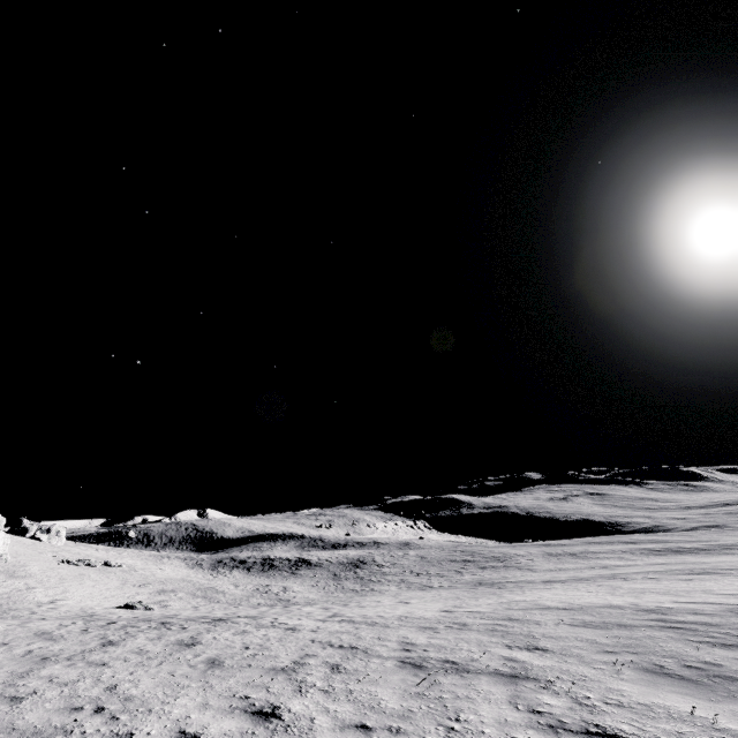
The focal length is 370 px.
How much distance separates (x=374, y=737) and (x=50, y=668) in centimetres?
730

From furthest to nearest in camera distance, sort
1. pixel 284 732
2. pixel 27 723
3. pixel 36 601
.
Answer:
pixel 36 601
pixel 27 723
pixel 284 732

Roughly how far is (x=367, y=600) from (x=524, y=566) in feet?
78.6

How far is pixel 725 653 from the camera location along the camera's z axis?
22.9ft

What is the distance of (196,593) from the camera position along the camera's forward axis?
3366 cm

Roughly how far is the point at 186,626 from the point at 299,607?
1499 cm

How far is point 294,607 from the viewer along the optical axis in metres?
25.7

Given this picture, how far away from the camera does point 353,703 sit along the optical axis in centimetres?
523

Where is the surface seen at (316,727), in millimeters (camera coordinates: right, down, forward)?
(-643, 4385, 4520)

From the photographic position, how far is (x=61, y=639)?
1004 centimetres

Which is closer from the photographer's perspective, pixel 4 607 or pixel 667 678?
pixel 667 678

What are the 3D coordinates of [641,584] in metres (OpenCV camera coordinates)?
(13.98, 11.03, 18.92)

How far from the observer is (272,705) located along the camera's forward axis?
523cm

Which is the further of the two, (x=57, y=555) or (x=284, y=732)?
(x=57, y=555)

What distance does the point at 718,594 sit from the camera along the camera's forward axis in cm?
1362

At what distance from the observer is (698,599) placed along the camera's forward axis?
1300cm

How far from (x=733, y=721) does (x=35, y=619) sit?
2226 cm

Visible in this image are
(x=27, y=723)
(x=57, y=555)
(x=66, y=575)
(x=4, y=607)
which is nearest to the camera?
(x=27, y=723)

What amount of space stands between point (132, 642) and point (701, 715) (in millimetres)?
11889

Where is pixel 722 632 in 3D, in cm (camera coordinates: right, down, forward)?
(792, 591, 827)

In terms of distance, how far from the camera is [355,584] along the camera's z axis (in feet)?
128

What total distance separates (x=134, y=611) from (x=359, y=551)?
47030mm
